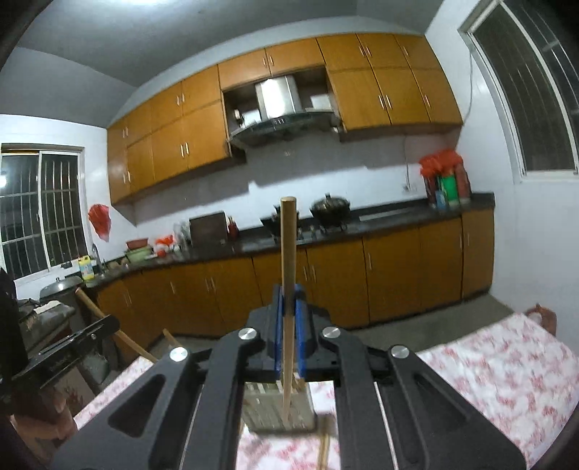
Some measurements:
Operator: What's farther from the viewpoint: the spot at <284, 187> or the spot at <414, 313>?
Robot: spot at <284, 187>
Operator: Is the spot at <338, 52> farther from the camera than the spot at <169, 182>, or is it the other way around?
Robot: spot at <169, 182>
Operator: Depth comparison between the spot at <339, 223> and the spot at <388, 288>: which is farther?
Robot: spot at <339, 223>
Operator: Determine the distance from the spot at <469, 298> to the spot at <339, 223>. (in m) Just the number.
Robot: 1.33
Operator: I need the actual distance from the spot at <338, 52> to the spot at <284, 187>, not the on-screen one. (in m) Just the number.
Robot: 1.37
